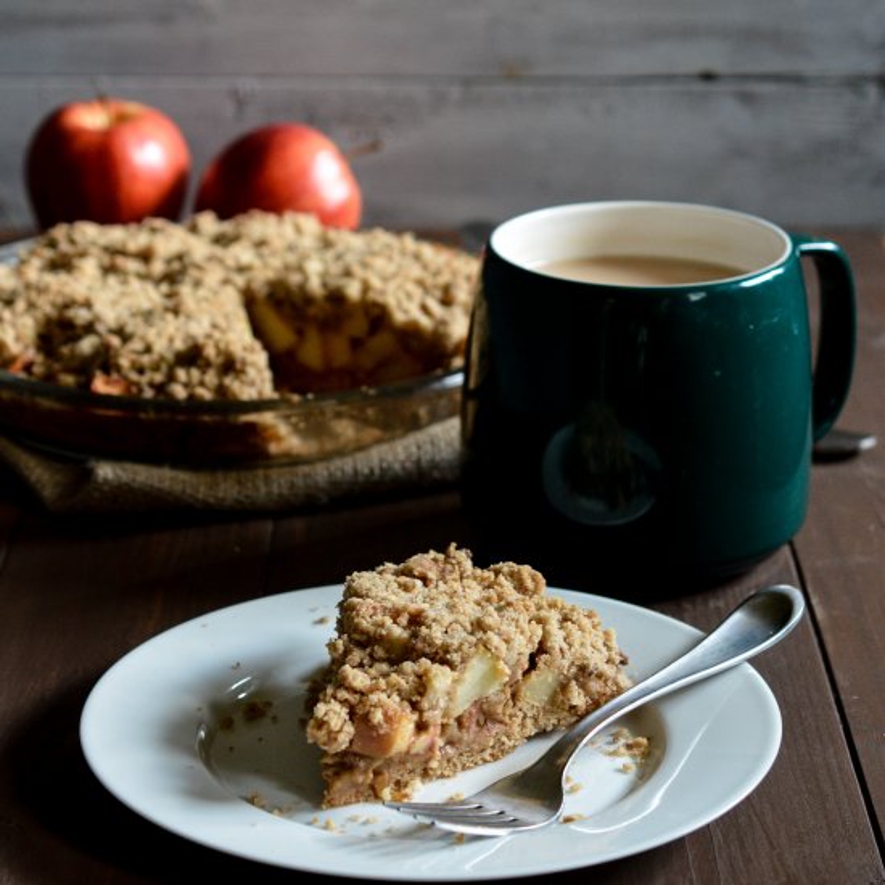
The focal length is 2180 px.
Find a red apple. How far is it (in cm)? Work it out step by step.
Pixel: (107, 164)
Edge pixels: (26, 168), (189, 160)
Span in the image = √((189 - 26)² + (168 - 160)²) = 163 px
Real span ≈ 7.5 cm
Distance from the camera = focal length × real span / span in the image = 2180 × 7.5 / 163 = 100.3 cm
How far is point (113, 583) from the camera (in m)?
0.663
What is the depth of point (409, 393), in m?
0.704
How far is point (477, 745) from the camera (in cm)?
55.0
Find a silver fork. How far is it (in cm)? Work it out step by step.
Pixel: (552, 768)
Edge pixels: (446, 829), (800, 594)
Span in the image = √((800 - 446)² + (829 - 594)²) = 425 px
Real span ≈ 10.8 cm
Distance from the camera = focal length × real span / span in the image = 2180 × 10.8 / 425 = 55.4 cm
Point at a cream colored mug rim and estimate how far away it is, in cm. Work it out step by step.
Pixel: (644, 235)
Edge pixels: (493, 232), (789, 238)
Span in the image = √((789 - 493)² + (238 - 232)²) = 296 px
Real span ≈ 9.1 cm
Distance from the camera = focal length × real span / span in the image = 2180 × 9.1 / 296 = 67.0 cm
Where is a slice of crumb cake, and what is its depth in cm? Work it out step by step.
Pixel: (449, 671)
Edge pixels: (308, 726), (597, 617)
Span in the image = √((597 - 308)² + (726 - 617)²) = 309 px
Real span ≈ 7.8 cm
Distance from the camera = focal length × real span / span in the image = 2180 × 7.8 / 309 = 55.0 cm
